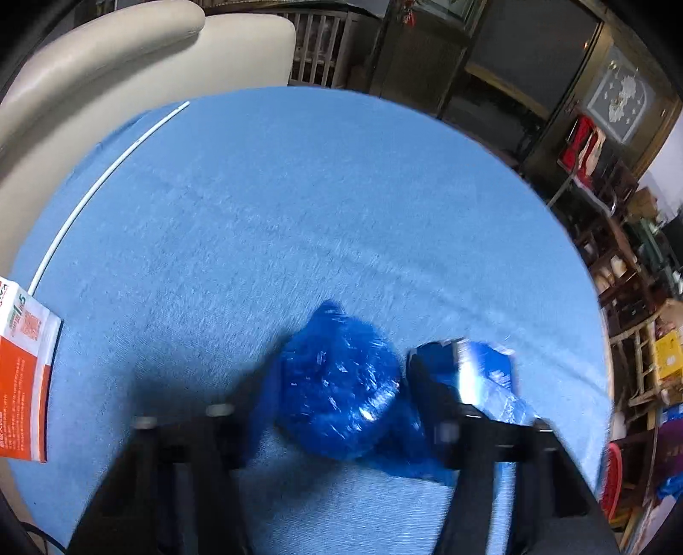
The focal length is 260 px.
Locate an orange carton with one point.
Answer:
(21, 376)

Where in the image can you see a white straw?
(108,171)

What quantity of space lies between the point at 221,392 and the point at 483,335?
0.631 ft

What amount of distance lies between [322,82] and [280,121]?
1609 millimetres

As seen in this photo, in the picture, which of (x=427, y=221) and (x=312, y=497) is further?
(x=427, y=221)

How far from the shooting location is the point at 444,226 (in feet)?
0.78

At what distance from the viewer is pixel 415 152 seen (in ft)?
1.01

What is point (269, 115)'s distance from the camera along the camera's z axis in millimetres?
293

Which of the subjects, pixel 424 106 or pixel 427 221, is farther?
pixel 424 106

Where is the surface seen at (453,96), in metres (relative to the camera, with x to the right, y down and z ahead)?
(0.989, -1.713, 1.662)

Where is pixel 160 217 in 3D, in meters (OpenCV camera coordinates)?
(-0.155, -0.064, 0.181)

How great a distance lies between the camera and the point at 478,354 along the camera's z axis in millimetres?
124

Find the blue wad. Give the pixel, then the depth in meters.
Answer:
(337, 384), 0.091 meters

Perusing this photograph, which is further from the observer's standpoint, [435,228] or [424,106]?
[424,106]

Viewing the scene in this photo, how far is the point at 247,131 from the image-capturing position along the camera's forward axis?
0.865ft

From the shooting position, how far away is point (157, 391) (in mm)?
122

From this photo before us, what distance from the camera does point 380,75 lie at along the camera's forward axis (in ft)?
3.79

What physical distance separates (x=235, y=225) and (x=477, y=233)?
23.5cm

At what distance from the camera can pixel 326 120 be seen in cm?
30.7

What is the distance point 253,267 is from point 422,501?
7.66 inches

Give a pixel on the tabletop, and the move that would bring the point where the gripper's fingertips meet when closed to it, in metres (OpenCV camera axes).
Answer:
[298, 213], offset (-0.034, -0.100, 0.078)
